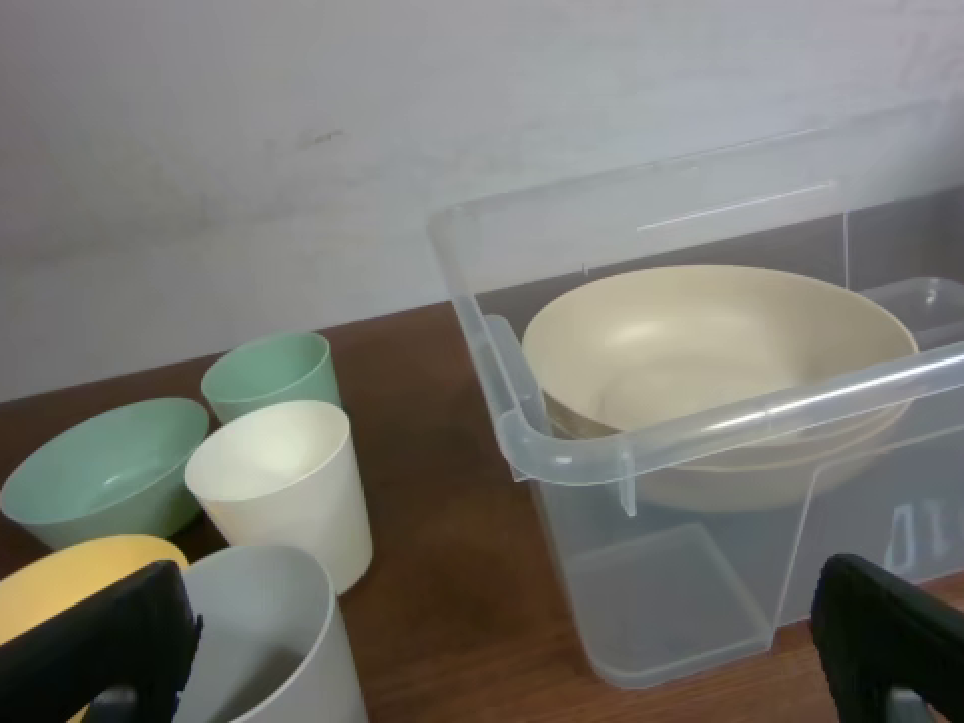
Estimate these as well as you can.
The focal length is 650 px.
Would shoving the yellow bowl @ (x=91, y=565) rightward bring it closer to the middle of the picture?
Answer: Yes
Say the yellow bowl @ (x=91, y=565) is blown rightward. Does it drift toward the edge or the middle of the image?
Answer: The middle
